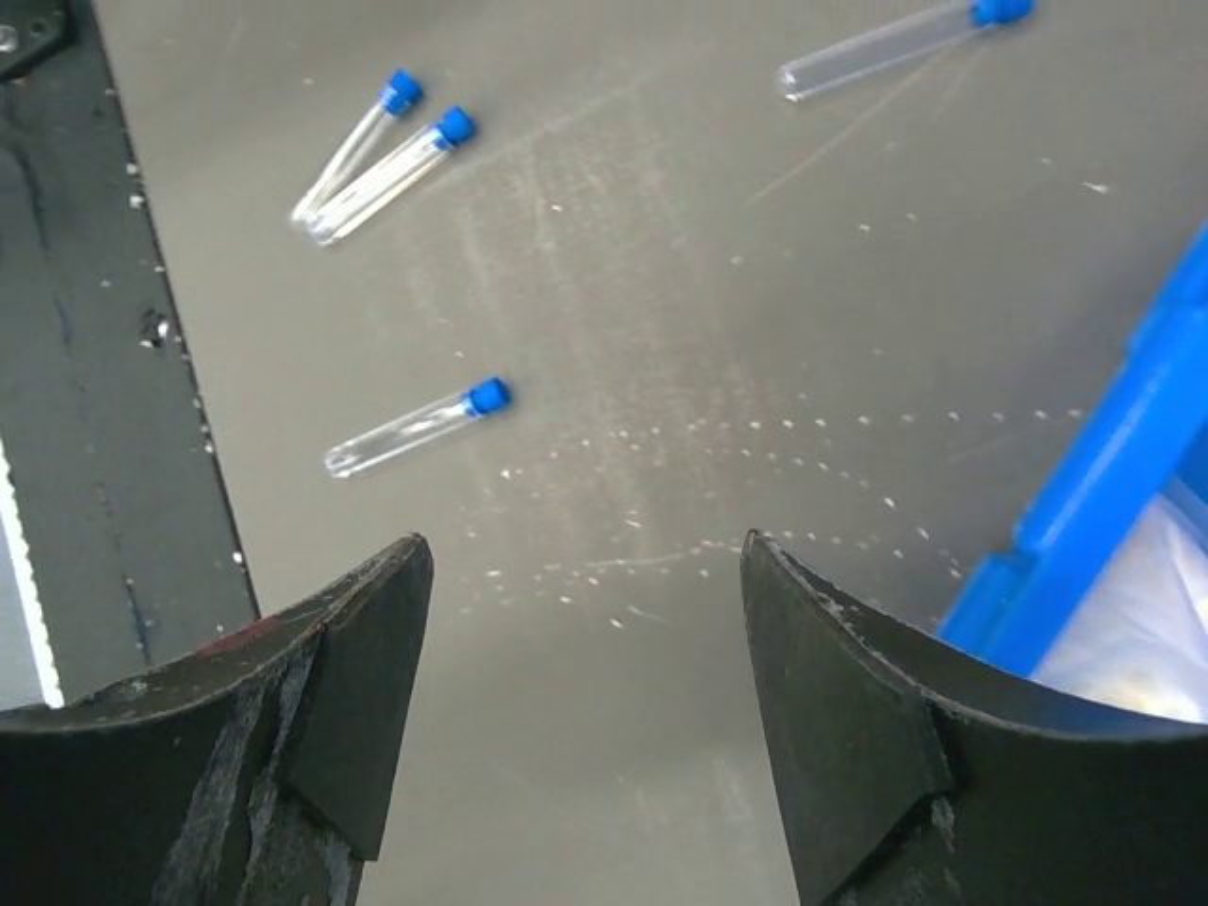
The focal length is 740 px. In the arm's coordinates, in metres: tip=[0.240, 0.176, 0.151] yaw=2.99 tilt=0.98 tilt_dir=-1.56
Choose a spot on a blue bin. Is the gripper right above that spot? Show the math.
Blue bin: pixel (1139, 452)
Spot straight below the gripper: (677, 541)
Gap right in the picture ≈ 0.123 m
Gap up in the picture ≈ 0.025 m
Picture right, in the arm's axes = (cos(yaw), sin(yaw)) = (cos(2.99), sin(2.99)) = (-0.989, 0.151)
Picture up, in the arm's axes = (-sin(yaw), cos(yaw)) = (-0.151, -0.989)
Move = gap right × picture right + gap up × picture up = 0.123 × (-0.989, 0.151) + 0.025 × (-0.151, -0.989) = (-0.125, -0.006) m
Target = tip + move = (0.240, 0.176) + (-0.125, -0.006) = (0.115, 0.170) m
Distance to move = √((-0.125)² + (-0.006)²) = 0.125 m
Lined up (within 0.02 m)? 0.125 ≥ 0.02, so no
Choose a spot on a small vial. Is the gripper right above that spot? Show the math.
Small vial: pixel (442, 416)
Spot straight below the gripper: (677, 541)
Gap right in the picture ≈ -0.099 m
Gap up in the picture ≈ 0.052 m
Picture right, in the arm's axes = (cos(yaw), sin(yaw)) = (cos(2.99), sin(2.99)) = (-0.989, 0.151)
Picture up, in the arm's axes = (-sin(yaw), cos(yaw)) = (-0.151, -0.989)
Move = gap right × picture right + gap up × picture up = -0.099 × (-0.989, 0.151) + 0.052 × (-0.151, -0.989) = (0.090, -0.066) m
Target = tip + move = (0.240, 0.176) + (0.090, -0.066) = (0.330, 0.110) m
Distance to move = √(0.090² + (-0.066)²) = 0.112 m
Lined up (within 0.02 m)? 0.112 ≥ 0.02, so no
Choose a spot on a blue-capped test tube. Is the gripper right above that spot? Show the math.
Blue-capped test tube: pixel (899, 46)
Spot straight below the gripper: (677, 541)
Gap right in the picture ≈ 0.085 m
Gap up in the picture ≈ 0.184 m
Picture right, in the arm's axes = (cos(yaw), sin(yaw)) = (cos(2.99), sin(2.99)) = (-0.989, 0.151)
Picture up, in the arm's axes = (-sin(yaw), cos(yaw)) = (-0.151, -0.989)
Move = gap right × picture right + gap up × picture up = 0.085 × (-0.989, 0.151) + 0.184 × (-0.151, -0.989) = (-0.112, -0.169) m
Target = tip + move = (0.240, 0.176) + (-0.112, -0.169) = (0.128, 0.007) m
Distance to move = √((-0.112)² + (-0.169)²) = 0.203 m
Lined up (within 0.02 m)? 0.203 ≥ 0.02, so no
